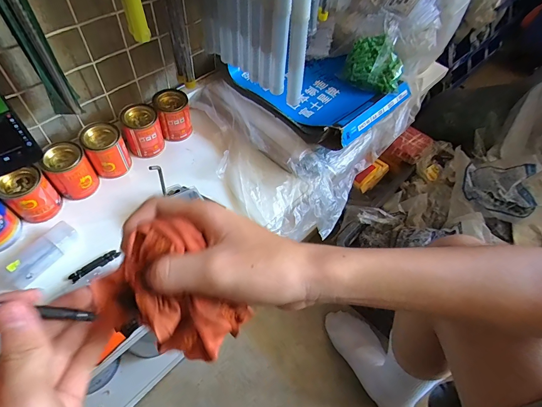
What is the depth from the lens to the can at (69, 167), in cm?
46.2
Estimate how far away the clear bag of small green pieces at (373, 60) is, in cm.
58.1
